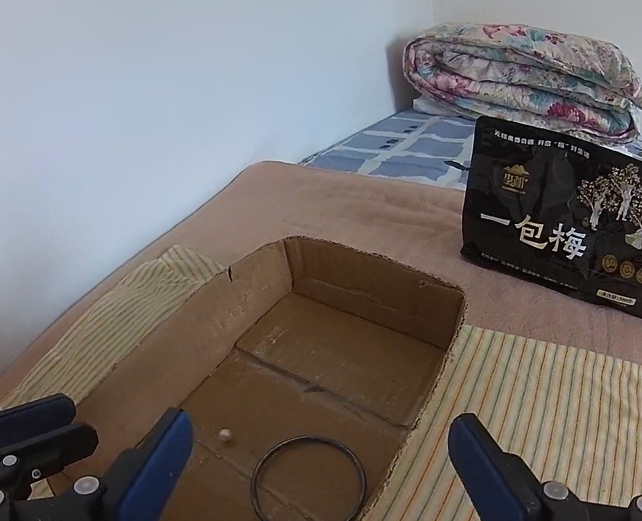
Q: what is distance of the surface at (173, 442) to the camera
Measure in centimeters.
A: Approx. 8.9 cm
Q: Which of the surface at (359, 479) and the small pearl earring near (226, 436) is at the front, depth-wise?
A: The surface at (359, 479)
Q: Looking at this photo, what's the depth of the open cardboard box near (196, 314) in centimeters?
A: Approx. 25.7 cm
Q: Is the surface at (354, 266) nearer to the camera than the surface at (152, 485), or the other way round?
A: The surface at (152, 485)
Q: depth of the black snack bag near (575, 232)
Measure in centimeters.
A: Approx. 28.6 cm
